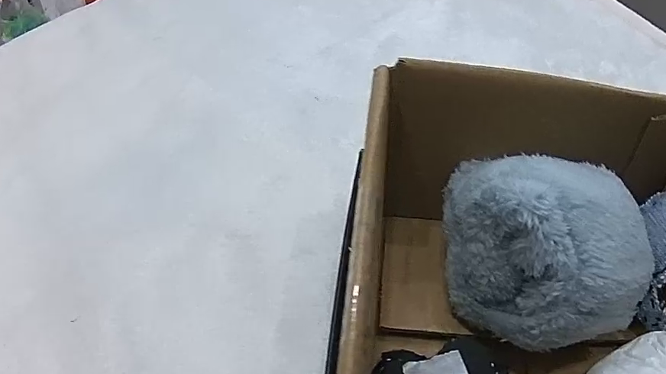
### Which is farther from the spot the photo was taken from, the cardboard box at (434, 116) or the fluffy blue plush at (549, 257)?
the cardboard box

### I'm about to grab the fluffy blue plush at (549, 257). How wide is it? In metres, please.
0.086 metres

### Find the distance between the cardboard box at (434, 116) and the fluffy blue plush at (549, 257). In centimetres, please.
8.5 centimetres

